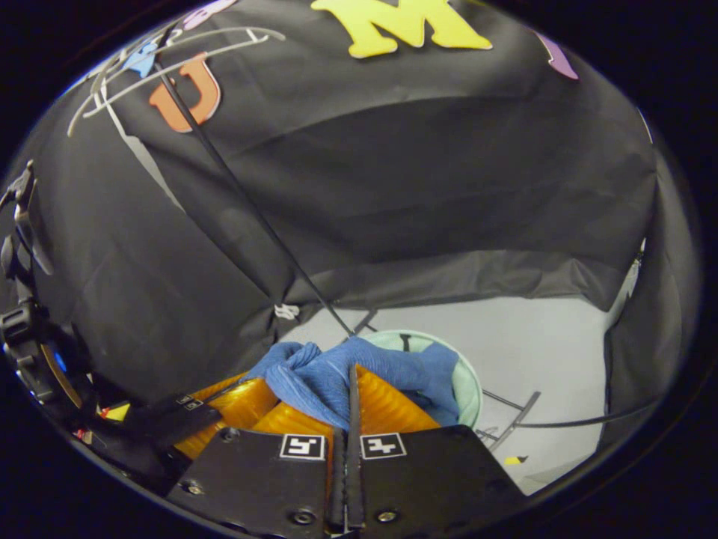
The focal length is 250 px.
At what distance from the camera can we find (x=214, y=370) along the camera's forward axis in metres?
0.84

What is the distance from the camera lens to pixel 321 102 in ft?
1.42

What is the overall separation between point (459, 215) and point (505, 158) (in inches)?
9.90

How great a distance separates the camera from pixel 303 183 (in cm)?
62.7

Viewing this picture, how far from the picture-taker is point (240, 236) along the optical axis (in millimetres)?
838

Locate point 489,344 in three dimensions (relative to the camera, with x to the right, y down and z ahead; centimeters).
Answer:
(48.7, 30.8, 75.4)

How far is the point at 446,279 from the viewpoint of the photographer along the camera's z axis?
0.95m

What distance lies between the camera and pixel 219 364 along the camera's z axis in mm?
860

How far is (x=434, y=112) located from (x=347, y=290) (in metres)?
0.83

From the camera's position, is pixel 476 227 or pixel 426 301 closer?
pixel 476 227

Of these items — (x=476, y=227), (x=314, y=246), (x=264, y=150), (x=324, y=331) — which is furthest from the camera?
(x=324, y=331)

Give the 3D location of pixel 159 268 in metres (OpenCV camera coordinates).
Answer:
(-0.718, -0.011, 0.649)

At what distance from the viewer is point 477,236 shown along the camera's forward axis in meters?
0.73

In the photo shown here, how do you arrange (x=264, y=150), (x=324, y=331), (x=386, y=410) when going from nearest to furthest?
(x=386, y=410), (x=264, y=150), (x=324, y=331)

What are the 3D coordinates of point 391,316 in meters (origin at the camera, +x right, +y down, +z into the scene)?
(0.144, 0.230, 1.021)

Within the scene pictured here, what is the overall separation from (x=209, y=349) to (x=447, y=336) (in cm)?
99.0

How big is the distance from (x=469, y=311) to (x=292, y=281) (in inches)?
30.32

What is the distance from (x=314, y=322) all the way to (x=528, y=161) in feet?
3.52

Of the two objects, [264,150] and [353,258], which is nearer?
[264,150]

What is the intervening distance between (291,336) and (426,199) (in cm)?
85.4

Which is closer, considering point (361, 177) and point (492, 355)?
point (361, 177)

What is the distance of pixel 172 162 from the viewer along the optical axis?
0.57 metres

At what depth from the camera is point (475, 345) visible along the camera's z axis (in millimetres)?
780
